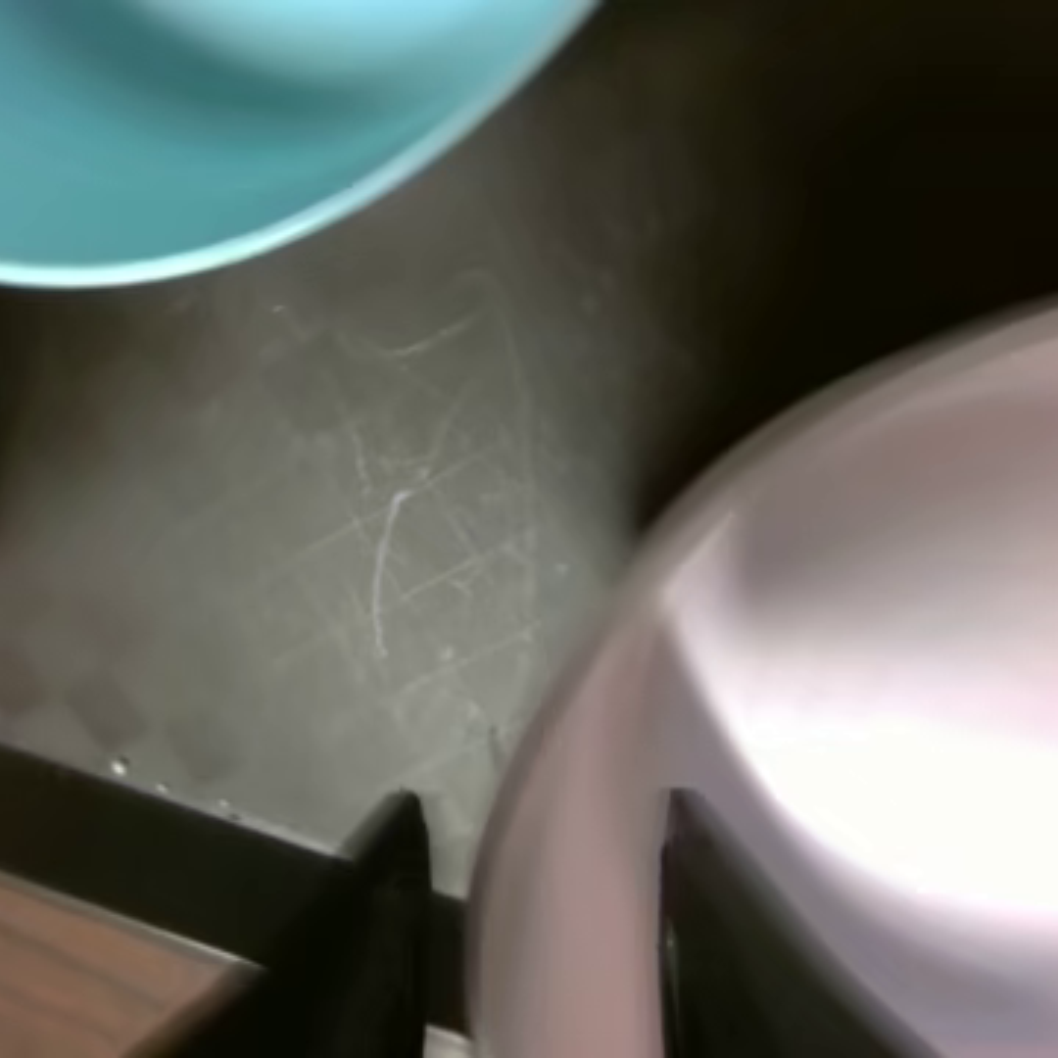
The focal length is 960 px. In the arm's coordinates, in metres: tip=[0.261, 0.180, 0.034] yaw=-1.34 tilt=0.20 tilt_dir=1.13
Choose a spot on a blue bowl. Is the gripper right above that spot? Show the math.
Blue bowl: pixel (16, 142)
Going straight down, the gripper lands at: (575, 706)
Gap right in the image ≈ -0.057 m
Gap up in the image ≈ 0.071 m
Image right, in the arm's axes = (cos(yaw), sin(yaw)) = (cos(-1.34), sin(-1.34)) = (0.229, -0.973)
Image up, in the arm's axes = (-sin(yaw), cos(yaw)) = (0.973, 0.229)
Move = gap right × image right + gap up × image up = -0.057 × (0.229, -0.973) + 0.071 × (0.973, 0.229) = (0.056, 0.072) m
New position = tip + move = (0.261, 0.180) + (0.056, 0.072) = (0.317, 0.252) m
Distance to move = √(0.056² + 0.072²) = 0.091 m
Lined up (within 0.02 m)? 0.091 ≥ 0.02, so no
